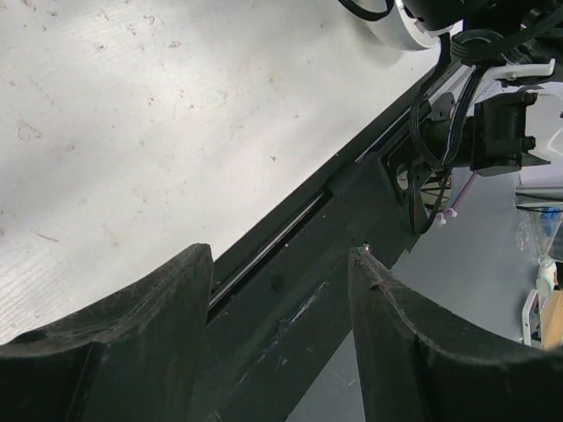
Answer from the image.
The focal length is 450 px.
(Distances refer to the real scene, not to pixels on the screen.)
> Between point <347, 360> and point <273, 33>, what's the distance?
335 mm
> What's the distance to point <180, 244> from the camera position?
336 mm
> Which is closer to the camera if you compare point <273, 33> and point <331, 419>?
Point <273, 33>
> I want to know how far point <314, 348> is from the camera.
435 mm
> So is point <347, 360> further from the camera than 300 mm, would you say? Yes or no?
Yes
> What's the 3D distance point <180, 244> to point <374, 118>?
277 mm
